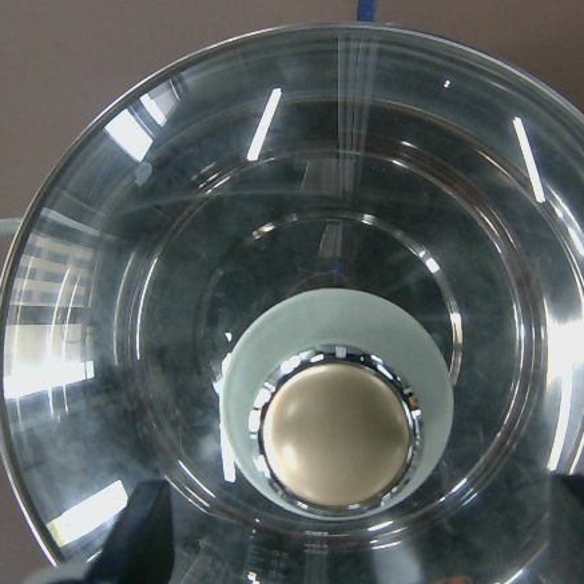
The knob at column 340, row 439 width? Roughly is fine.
4cm
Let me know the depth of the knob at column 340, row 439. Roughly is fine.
15cm
